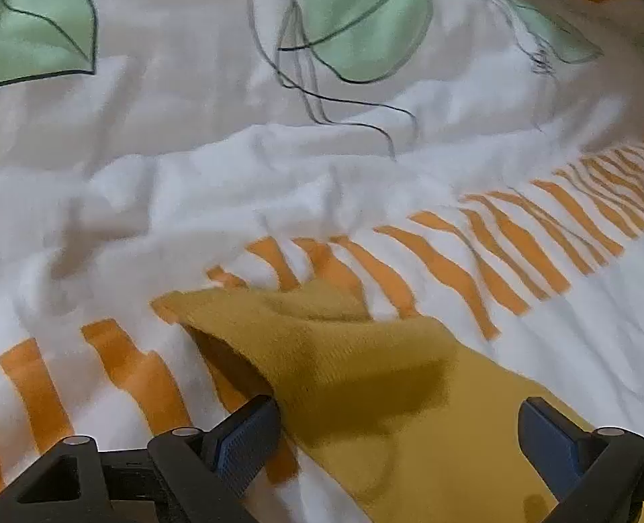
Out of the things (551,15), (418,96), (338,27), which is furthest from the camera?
(551,15)

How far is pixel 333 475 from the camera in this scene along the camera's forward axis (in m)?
0.152

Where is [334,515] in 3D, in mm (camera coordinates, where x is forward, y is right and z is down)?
(144, 2, 80)

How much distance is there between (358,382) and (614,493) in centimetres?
10.6

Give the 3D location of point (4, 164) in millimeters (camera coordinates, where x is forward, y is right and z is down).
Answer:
(163, -124, -39)

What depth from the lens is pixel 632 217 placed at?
35.3 cm

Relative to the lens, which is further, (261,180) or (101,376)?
(261,180)

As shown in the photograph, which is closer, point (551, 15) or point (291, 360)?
point (291, 360)

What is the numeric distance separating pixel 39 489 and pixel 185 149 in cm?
18.5

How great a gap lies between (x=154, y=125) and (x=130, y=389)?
0.129m

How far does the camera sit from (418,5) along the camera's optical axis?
1.070ft

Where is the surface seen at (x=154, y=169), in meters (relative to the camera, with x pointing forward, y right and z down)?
(0.219, -0.077, -0.042)

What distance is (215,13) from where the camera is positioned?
0.788ft

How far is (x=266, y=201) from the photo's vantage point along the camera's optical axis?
0.236 m

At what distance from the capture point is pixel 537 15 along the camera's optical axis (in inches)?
16.73

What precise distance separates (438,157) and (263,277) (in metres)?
0.176

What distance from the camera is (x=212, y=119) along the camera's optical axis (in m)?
0.243

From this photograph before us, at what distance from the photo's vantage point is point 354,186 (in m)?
0.270

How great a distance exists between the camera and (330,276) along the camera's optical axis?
219 mm

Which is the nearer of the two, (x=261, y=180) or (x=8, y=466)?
(x=8, y=466)

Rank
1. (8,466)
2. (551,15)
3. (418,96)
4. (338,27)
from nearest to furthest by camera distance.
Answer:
1. (8,466)
2. (338,27)
3. (418,96)
4. (551,15)

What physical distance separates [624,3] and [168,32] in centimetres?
88.0

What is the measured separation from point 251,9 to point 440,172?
0.156 metres
